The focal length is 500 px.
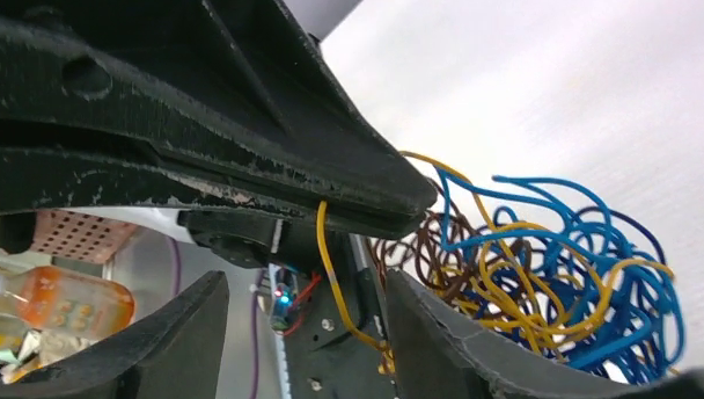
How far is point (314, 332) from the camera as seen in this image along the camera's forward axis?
450mm

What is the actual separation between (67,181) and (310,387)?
0.37 m

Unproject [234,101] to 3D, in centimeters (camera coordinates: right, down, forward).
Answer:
(-2.9, -2.4, 12.2)

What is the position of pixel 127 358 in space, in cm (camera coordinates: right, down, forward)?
(-3.6, 2.6, 7.7)

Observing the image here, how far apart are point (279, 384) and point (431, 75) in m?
0.32

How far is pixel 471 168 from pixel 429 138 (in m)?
0.06

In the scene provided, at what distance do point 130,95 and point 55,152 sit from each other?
0.02 metres

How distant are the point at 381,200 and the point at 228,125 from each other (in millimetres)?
38

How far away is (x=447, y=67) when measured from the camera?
46.7 cm

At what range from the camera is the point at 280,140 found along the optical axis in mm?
114

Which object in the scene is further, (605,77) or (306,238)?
(306,238)

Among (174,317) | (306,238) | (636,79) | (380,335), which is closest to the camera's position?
(174,317)

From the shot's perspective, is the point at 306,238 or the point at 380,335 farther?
the point at 306,238

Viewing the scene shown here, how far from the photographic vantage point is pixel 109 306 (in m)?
0.70

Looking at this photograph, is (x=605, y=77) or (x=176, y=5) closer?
(x=176, y=5)

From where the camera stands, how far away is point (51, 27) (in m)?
0.10

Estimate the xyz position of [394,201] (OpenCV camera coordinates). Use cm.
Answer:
(0.9, 0.1, 11.7)

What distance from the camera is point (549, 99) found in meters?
0.38

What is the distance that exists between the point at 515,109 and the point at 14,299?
2.148 feet

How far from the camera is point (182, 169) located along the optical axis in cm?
11.3

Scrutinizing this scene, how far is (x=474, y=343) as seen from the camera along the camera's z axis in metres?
0.09

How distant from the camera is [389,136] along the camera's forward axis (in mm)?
489

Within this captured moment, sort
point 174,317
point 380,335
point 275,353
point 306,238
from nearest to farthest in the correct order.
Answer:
point 174,317 → point 380,335 → point 306,238 → point 275,353
